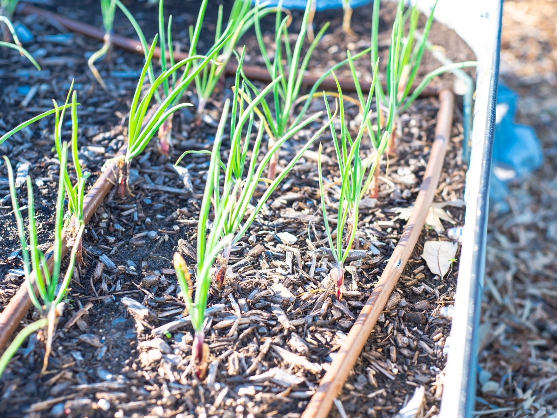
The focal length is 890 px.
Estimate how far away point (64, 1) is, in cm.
116.0
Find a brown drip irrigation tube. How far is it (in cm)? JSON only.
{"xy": [389, 274], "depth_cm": 76.9}
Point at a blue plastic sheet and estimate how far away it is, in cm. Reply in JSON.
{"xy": [511, 150], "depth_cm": 115.3}
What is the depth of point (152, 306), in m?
0.746
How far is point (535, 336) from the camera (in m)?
0.933
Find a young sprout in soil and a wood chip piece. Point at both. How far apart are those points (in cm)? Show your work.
Young sprout in soil: at (229, 204), depth ≈ 66.7 cm
Wood chip piece: at (296, 359), depth ≈ 70.9 cm
Offset in the image plane ≈ 13.4 cm
Depth offset = 70.9 - 66.7 = 4.2 cm
Total distance = √(offset in the image plane² + depth offset²) = √(13.4² + 4.2²) = 14.0 cm
